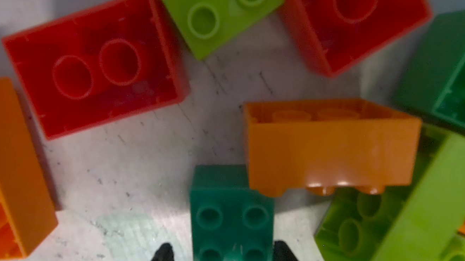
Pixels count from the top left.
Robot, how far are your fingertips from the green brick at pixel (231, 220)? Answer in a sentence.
The separation between the fingertips and the green brick at pixel (231, 220) measures 16 millimetres.
